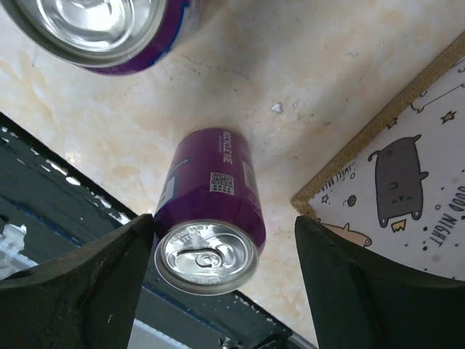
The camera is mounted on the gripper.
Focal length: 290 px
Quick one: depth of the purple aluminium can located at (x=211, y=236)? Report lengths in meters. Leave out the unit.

0.137

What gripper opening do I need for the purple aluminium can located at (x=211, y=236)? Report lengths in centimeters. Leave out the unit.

5.5

